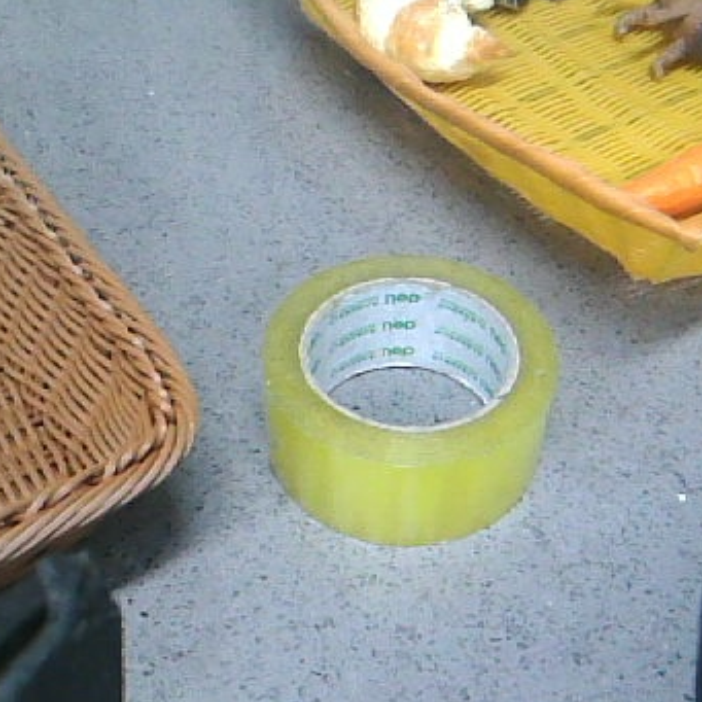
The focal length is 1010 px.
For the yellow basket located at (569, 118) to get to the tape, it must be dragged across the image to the left.
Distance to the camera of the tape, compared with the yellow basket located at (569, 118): closer.
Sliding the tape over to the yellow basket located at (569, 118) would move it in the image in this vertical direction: up.
